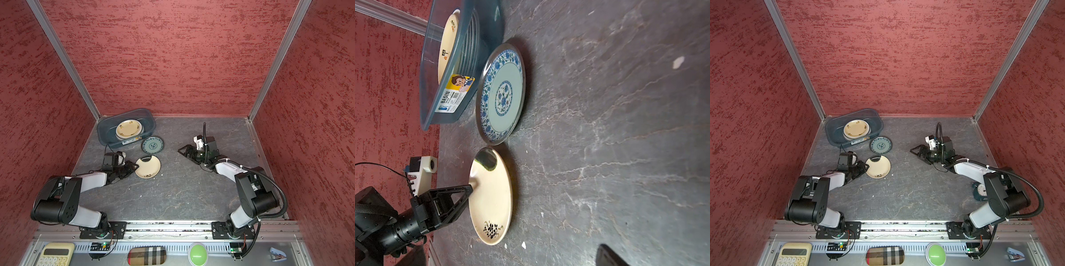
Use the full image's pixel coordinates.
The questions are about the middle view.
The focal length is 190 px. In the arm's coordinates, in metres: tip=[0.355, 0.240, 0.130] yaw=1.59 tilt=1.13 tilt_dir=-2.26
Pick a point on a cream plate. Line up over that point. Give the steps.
Cream plate: pixel (492, 203)
Where the gripper would land: (622, 228)
Error right in the picture ≈ -0.218 m
Error up in the picture ≈ 0.002 m
Picture right, in the arm's axes = (cos(yaw), sin(yaw)) = (cos(1.59), sin(1.59)) = (-0.019, 1.000)
Picture up, in the arm's axes = (-sin(yaw), cos(yaw)) = (-1.000, -0.019)
Move = error right × picture right + error up × picture up = -0.218 × (-0.019, 1.000) + 0.002 × (-1.000, -0.019) = (0.002, -0.218) m
New position = tip + move = (0.355, 0.240) + (0.002, -0.218) = (0.357, 0.022) m
Distance to move = √(0.002² + (-0.218)²) = 0.218 m
Lined up to begin with (within 0.02 m)? 0.218 ≥ 0.02, so no
